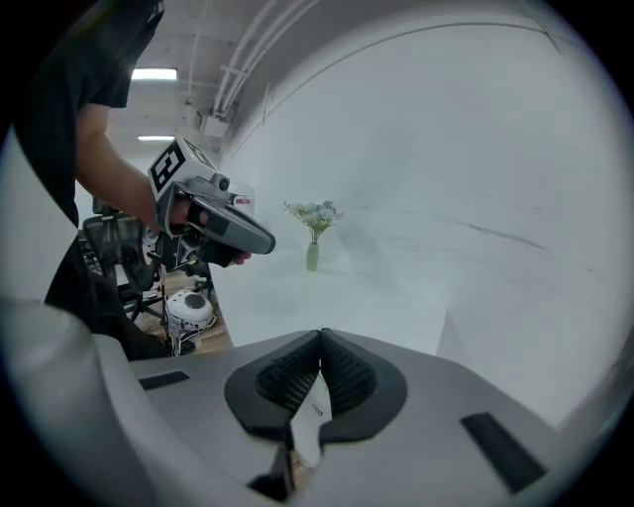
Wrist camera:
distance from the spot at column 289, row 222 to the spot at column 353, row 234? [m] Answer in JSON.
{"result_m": 0.650}
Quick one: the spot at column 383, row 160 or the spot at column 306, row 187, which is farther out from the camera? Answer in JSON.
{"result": "spot at column 306, row 187"}
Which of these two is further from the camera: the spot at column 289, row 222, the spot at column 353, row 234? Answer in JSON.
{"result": "spot at column 289, row 222"}
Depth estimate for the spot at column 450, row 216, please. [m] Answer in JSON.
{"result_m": 0.440}
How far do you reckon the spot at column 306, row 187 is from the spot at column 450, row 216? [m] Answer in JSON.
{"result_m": 0.885}
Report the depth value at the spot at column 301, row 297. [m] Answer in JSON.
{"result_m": 0.506}
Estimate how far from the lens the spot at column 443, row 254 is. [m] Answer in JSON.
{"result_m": 0.474}
